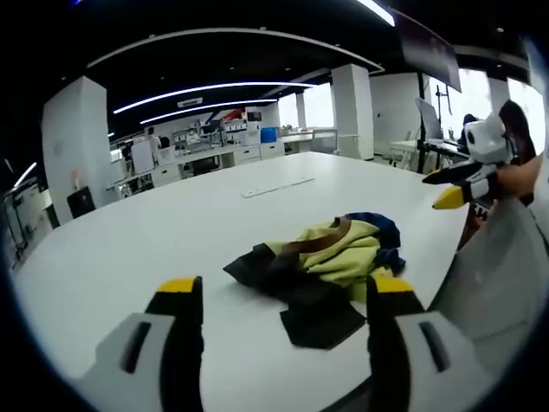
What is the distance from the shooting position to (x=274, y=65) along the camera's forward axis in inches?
144.33

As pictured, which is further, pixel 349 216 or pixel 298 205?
pixel 298 205

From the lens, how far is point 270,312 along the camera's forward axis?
216 millimetres

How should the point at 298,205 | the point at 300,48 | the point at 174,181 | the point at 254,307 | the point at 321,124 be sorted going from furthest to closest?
the point at 321,124 → the point at 300,48 → the point at 174,181 → the point at 298,205 → the point at 254,307

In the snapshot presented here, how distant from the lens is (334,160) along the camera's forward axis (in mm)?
1009

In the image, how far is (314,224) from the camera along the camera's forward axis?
406 millimetres

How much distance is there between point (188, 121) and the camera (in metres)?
5.586

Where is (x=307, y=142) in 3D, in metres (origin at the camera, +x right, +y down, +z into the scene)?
(0.618, -1.191, 3.258)

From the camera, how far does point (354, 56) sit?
284.8cm

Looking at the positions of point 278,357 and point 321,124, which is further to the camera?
point 321,124

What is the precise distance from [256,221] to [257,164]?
73.6 cm

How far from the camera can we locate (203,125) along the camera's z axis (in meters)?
5.652

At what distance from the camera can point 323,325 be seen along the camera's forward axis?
182 millimetres

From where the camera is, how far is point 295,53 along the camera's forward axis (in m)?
3.036

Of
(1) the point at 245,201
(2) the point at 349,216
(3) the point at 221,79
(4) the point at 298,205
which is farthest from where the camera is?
(3) the point at 221,79

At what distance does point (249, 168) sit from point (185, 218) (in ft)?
1.983

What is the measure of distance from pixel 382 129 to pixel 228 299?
570.6 cm

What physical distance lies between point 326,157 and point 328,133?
1.918 metres

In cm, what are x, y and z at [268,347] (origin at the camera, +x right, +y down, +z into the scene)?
(-0.8, 16.5, 16.8)

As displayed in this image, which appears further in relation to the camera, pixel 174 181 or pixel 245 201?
pixel 174 181

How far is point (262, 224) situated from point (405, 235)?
329 mm

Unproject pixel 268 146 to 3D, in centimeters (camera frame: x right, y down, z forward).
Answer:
(-9.9, -87.0, 260.2)

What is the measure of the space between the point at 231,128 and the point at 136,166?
184.47 inches
